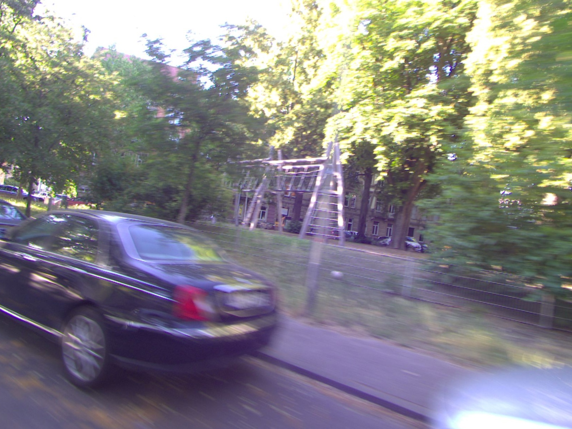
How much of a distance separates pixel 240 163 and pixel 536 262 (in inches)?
259

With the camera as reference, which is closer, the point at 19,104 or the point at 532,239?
the point at 532,239

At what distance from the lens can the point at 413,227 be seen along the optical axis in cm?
5904

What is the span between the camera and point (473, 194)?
7891 millimetres

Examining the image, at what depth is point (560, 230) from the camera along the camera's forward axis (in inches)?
284

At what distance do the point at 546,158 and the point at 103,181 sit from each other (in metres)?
14.2

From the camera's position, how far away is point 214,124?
7.73 meters

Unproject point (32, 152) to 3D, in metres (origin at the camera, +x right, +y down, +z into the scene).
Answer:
(-8.13, -1.91, 11.89)

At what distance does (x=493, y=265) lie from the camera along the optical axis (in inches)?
267

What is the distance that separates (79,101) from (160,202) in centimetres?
424

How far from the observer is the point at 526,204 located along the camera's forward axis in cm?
748

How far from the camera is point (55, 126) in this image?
38.9 feet

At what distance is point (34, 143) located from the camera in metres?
13.2

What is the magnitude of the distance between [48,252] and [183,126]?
543 cm

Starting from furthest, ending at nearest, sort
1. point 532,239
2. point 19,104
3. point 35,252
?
point 19,104, point 532,239, point 35,252

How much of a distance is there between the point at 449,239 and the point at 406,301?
2.15m

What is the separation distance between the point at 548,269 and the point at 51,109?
15239mm

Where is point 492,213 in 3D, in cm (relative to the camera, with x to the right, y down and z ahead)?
(438, -2, 726)

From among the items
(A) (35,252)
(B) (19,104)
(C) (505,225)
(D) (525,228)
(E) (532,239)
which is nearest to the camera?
(A) (35,252)

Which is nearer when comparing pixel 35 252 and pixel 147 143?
pixel 35 252

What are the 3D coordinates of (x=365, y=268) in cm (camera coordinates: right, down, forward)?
(218, 143, 955)

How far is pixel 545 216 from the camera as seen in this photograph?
7018 millimetres

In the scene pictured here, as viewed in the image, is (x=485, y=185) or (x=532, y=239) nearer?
(x=532, y=239)
